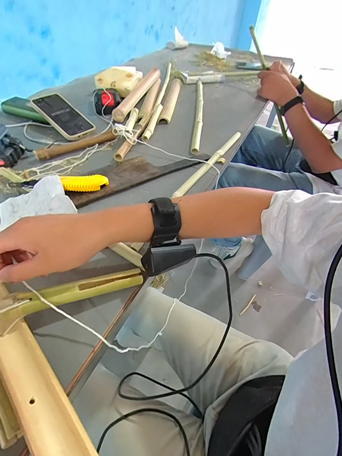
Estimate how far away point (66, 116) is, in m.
0.582
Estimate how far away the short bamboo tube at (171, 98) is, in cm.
75.1
